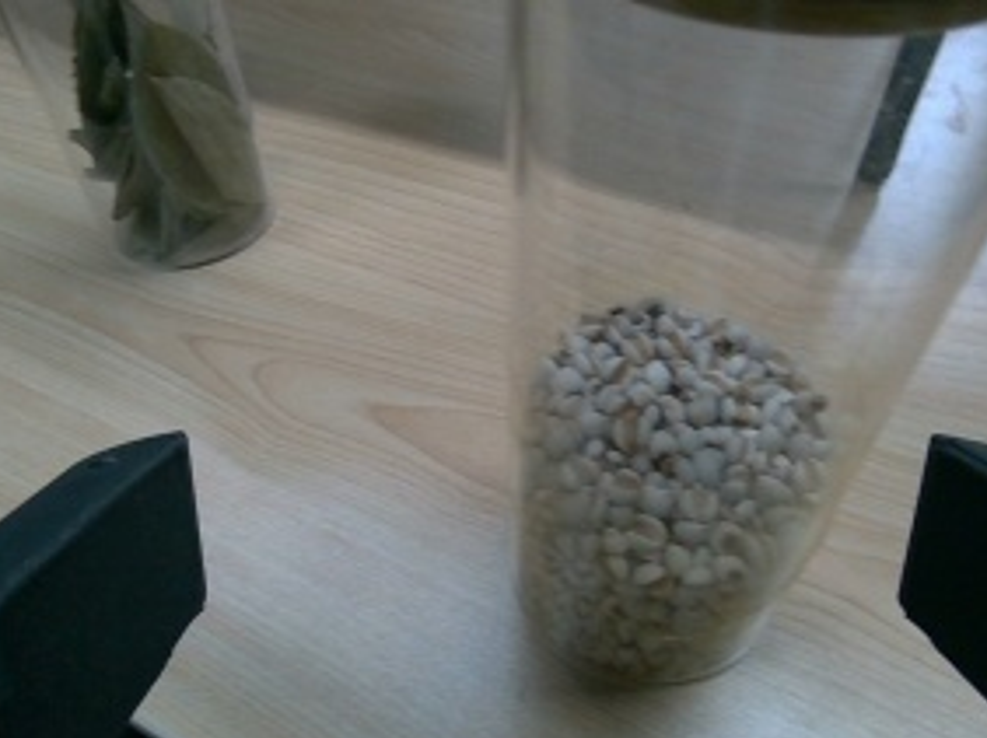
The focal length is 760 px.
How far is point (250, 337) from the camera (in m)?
0.248
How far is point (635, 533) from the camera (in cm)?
13.8
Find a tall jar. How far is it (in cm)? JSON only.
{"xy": [131, 61], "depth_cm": 22.4}
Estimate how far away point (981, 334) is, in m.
0.237
